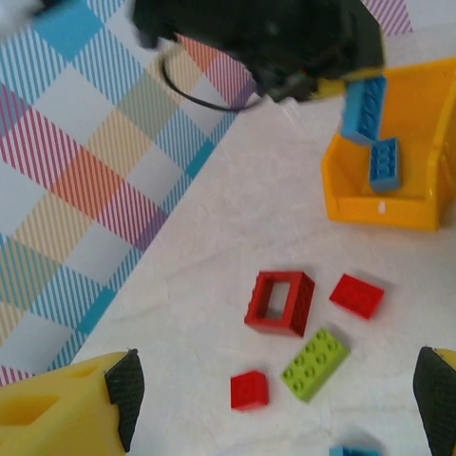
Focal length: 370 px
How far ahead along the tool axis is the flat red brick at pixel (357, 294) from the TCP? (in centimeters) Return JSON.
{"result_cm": 22.6}
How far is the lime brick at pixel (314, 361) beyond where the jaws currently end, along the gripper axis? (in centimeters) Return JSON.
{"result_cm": 18.9}
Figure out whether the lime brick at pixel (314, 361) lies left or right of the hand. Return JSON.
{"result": "right"}
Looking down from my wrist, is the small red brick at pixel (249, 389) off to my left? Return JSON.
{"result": true}
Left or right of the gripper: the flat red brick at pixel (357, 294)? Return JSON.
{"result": "right"}
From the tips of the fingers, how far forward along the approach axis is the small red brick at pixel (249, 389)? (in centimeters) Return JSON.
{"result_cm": 18.9}
